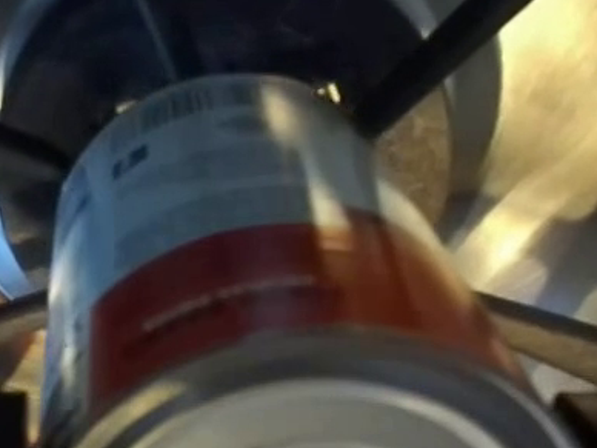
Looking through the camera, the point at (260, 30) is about 274 mm away.
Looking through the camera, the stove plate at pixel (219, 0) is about 269 mm away.
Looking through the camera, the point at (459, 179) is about 336 mm away.
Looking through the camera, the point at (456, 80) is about 317 mm away.
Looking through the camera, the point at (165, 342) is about 138 mm away.
